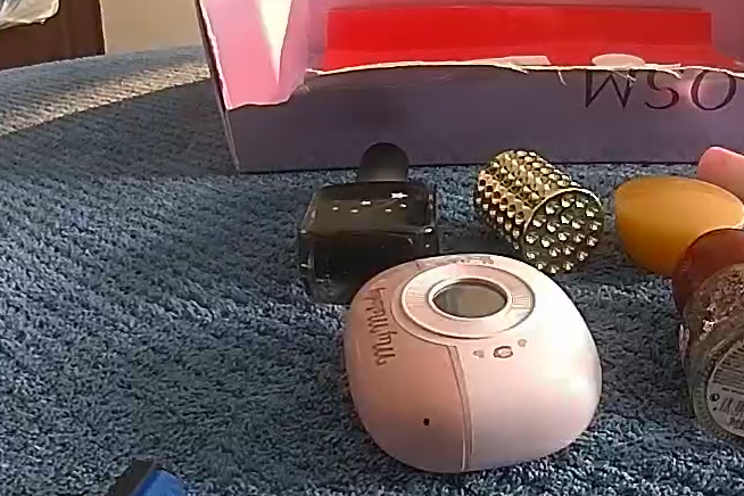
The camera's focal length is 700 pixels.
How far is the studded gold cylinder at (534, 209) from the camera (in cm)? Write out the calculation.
Real size: about 3.9 cm
Endpoints: (478, 170), (594, 250)
Apparent size = sqrt((594 - 478)^2 + (250 - 170)^2) = 141 px
Distance = focal length * real size / apparent size = 700 * 3.9 / 141 = 19.4 cm
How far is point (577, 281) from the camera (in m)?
0.184
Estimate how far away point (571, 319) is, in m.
0.127
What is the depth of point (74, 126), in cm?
31.6
